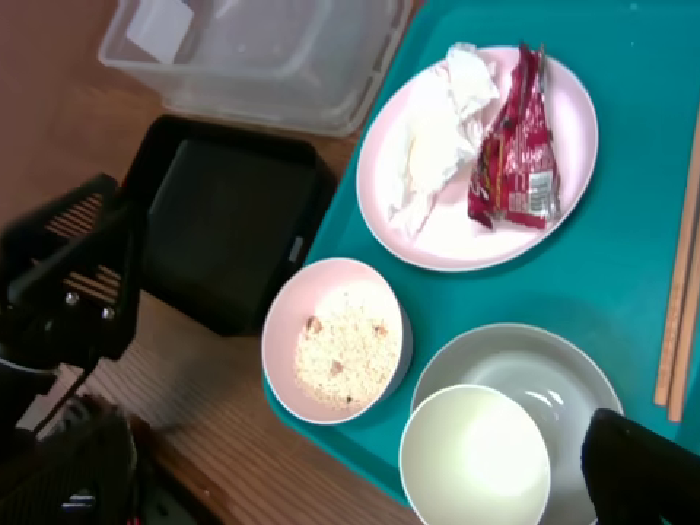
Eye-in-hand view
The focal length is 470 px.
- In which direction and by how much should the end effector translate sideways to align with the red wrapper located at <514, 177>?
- 0.113m right
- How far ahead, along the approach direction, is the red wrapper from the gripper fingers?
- 0.267m
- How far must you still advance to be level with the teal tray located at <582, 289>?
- 0.205m
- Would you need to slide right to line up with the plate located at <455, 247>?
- yep
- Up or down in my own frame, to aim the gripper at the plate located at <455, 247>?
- down
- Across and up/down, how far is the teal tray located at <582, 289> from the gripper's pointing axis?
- 0.148m right / 0.075m down
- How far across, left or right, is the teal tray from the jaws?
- 0.148m right
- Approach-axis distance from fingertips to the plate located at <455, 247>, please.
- 0.259m
